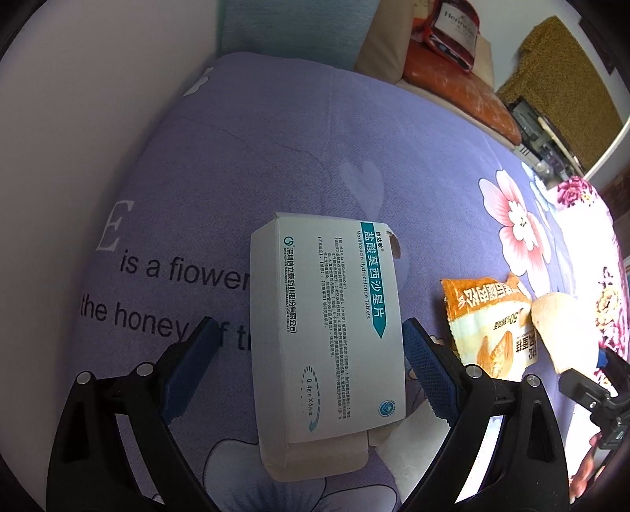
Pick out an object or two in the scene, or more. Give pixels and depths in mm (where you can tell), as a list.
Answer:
- orange cushion [453, 79]: 595 mm
- white medicine box [327, 339]: 100 mm
- pink floral quilt [591, 252]
- bed [276, 138]: 170 mm
- pale wall [79, 118]

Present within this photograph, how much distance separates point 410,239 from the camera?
16.1 centimetres

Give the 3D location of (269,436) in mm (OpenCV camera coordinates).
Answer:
(-19, 87, 92)

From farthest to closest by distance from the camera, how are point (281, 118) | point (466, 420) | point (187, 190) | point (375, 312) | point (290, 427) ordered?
1. point (281, 118)
2. point (187, 190)
3. point (375, 312)
4. point (290, 427)
5. point (466, 420)

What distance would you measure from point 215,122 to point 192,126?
20mm

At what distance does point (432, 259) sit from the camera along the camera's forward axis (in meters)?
0.159

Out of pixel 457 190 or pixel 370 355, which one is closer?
pixel 370 355

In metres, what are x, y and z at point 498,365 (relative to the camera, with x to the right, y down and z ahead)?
(0.136, 0.078, 0.119)

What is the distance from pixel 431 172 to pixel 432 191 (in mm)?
24

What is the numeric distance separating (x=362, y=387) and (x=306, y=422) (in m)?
0.029

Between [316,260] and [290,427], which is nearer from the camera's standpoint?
[290,427]

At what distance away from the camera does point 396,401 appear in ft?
0.315

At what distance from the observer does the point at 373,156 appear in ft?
0.603

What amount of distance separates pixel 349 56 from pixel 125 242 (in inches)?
15.73

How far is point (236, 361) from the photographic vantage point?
0.113 meters

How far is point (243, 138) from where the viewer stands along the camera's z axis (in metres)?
0.165

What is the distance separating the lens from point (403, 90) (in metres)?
0.249

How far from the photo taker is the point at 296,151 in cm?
16.9
